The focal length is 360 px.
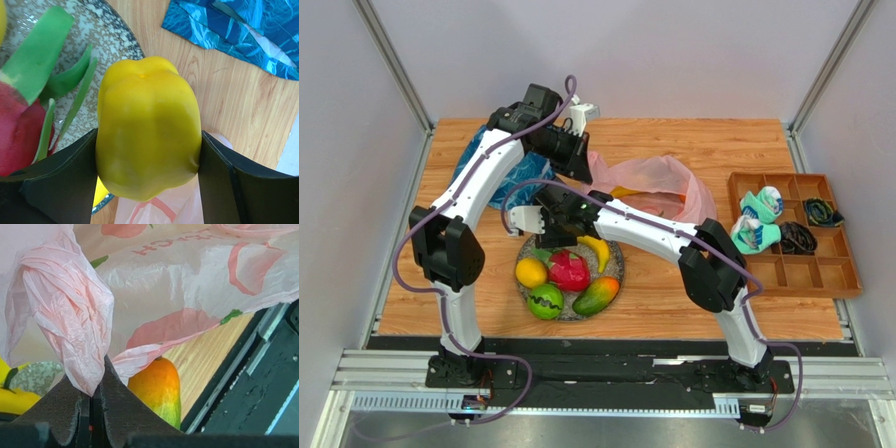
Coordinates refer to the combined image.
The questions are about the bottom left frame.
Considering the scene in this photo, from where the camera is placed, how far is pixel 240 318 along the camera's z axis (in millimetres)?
516

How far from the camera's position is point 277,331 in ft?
1.83

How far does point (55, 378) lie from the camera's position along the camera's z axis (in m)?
0.35

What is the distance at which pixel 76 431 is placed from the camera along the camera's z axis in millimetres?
71

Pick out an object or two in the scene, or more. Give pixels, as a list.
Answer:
- pink plastic bag (108, 238)

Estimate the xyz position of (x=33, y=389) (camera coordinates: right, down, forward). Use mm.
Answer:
(-115, 53, 342)

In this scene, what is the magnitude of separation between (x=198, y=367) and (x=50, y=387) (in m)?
0.21

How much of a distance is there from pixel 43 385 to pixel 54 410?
0.28 m

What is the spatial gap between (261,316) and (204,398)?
0.15 meters

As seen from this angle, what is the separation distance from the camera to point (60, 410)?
0.09m

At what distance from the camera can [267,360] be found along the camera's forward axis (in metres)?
0.56

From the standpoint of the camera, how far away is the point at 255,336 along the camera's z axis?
0.54 meters

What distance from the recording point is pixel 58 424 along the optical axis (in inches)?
2.99

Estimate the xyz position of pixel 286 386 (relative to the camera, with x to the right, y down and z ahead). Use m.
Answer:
(0.208, 0.077, 0.594)

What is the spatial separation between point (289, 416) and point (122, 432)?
60.0 cm
